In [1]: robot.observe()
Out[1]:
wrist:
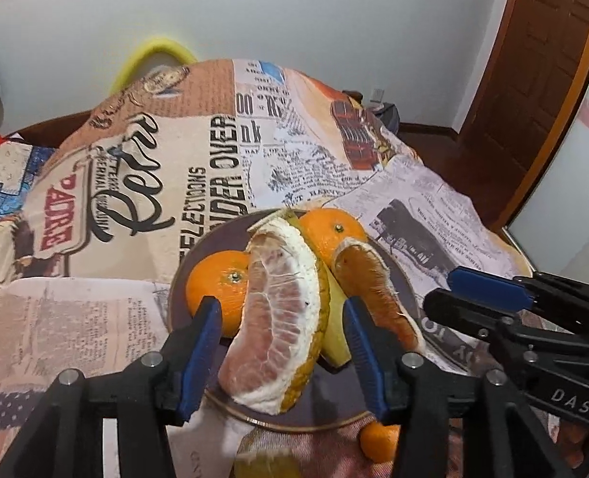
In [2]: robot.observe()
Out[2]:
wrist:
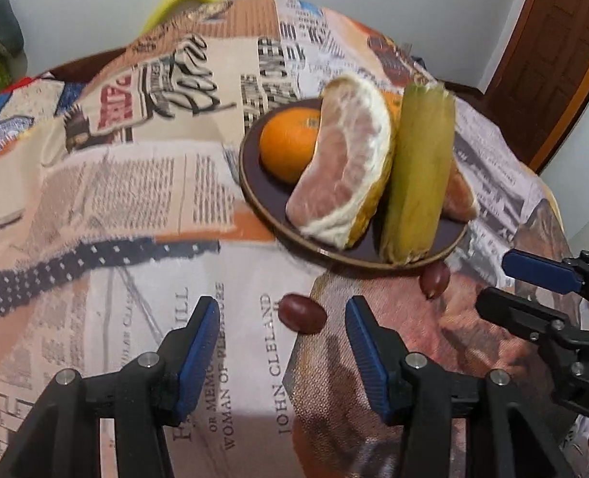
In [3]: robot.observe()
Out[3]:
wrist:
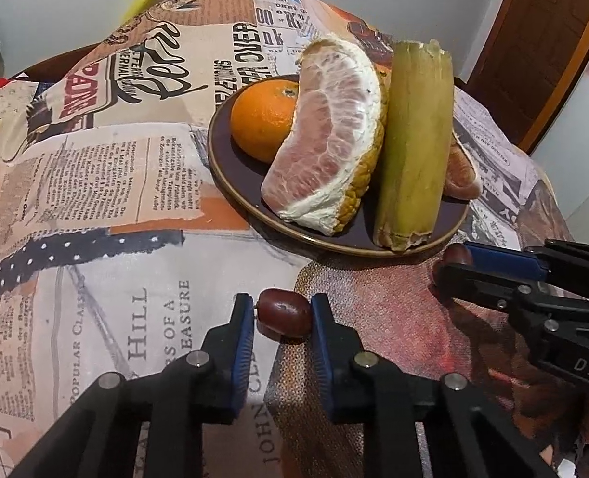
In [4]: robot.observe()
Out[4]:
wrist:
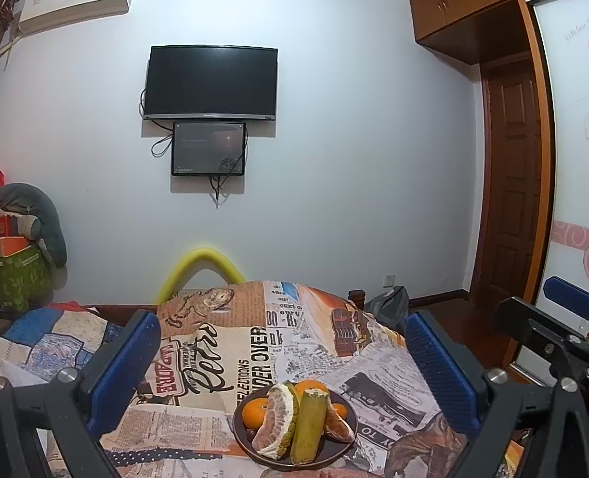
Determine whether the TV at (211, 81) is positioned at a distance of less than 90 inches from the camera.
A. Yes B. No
A. Yes
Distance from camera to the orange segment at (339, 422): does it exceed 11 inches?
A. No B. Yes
B. Yes
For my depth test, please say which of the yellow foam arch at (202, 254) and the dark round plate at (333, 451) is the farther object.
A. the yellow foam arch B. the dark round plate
A. the yellow foam arch
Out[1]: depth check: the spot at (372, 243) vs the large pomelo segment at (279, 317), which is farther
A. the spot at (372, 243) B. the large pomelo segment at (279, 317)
A. the spot at (372, 243)
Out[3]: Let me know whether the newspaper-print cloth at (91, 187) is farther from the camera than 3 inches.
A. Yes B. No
A. Yes
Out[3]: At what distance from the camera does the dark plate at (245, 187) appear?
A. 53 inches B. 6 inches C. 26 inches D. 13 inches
B. 6 inches
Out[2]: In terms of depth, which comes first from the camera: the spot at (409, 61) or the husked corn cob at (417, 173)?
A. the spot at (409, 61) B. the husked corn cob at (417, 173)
B. the husked corn cob at (417, 173)
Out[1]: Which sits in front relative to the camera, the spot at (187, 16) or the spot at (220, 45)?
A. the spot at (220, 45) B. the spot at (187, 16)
B. the spot at (187, 16)
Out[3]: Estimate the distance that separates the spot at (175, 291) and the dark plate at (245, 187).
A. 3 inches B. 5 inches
A. 3 inches
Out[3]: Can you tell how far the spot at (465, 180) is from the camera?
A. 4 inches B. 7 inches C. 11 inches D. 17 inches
B. 7 inches
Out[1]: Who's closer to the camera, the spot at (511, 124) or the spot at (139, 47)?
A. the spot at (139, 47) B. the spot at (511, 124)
A. the spot at (139, 47)
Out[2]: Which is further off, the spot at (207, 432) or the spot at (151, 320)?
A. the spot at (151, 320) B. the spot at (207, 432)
A. the spot at (151, 320)
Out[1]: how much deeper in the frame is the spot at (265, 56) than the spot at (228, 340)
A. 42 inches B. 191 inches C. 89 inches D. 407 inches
A. 42 inches
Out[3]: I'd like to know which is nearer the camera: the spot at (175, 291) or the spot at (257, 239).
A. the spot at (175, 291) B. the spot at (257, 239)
A. the spot at (175, 291)
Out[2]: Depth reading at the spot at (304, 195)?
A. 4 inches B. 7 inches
B. 7 inches
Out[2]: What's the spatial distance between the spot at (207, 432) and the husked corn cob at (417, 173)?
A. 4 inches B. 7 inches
B. 7 inches
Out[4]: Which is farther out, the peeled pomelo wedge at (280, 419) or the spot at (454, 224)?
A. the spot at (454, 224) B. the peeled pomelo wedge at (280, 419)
A. the spot at (454, 224)
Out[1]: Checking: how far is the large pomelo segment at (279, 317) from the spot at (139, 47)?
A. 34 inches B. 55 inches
B. 55 inches
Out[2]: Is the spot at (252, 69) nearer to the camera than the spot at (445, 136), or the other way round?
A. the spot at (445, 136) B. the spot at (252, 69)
A. the spot at (445, 136)
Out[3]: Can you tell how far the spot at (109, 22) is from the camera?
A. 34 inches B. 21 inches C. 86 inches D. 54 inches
A. 34 inches
